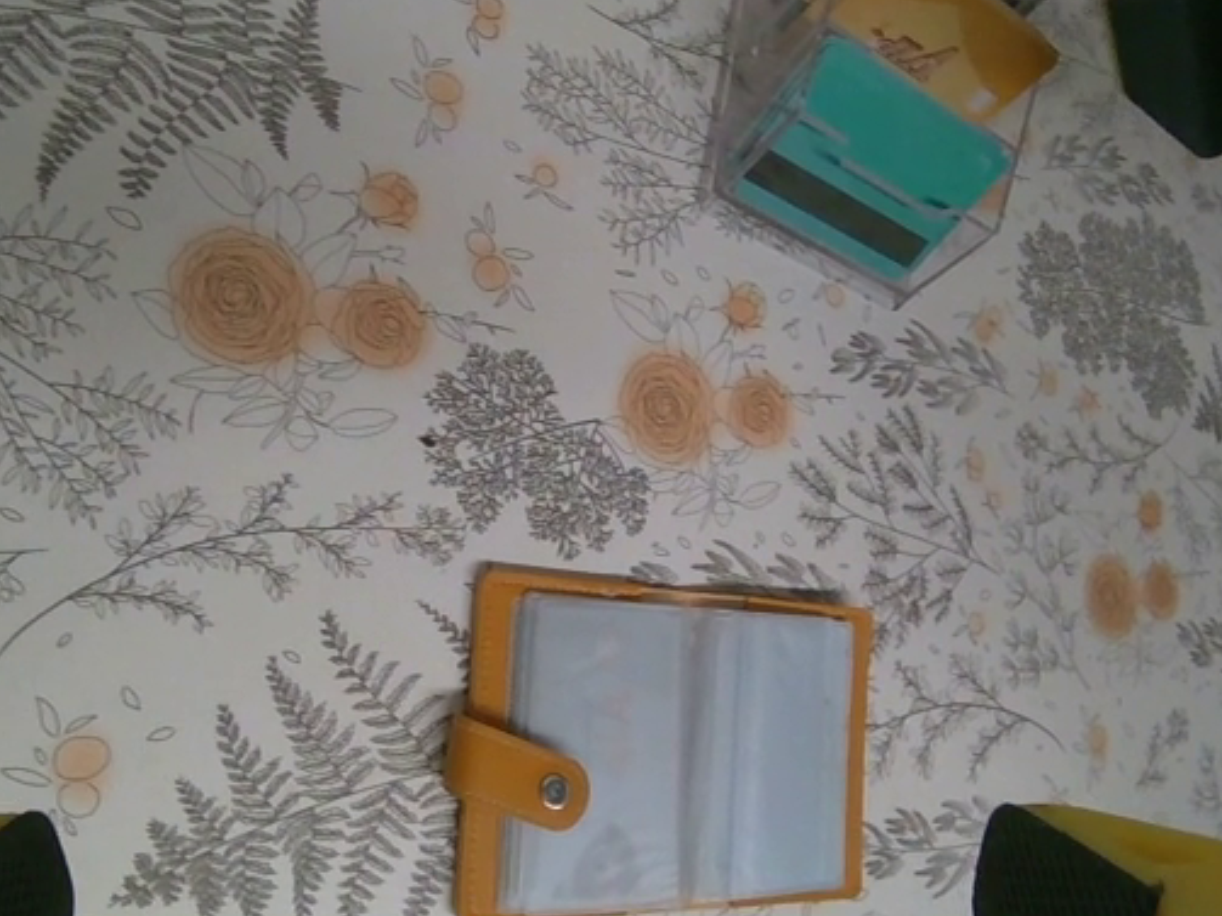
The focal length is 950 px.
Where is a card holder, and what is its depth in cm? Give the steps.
Location: (676, 742)
Opposite edges: (649, 909), (663, 587)
Apparent span = sqrt((663 - 649)^2 + (909 - 587)^2) = 322 px
Physical span: about 10.2 cm
Depth = focal length * physical span / apparent span = 950 * 10.2 / 322 = 30.1 cm
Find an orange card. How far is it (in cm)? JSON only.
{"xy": [948, 35], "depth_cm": 33.4}
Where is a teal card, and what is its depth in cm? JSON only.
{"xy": [858, 164], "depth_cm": 33.4}
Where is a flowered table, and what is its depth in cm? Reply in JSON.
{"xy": [83, 290], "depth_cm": 24.7}
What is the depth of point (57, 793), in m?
0.23
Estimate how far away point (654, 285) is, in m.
0.33
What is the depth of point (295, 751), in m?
0.26
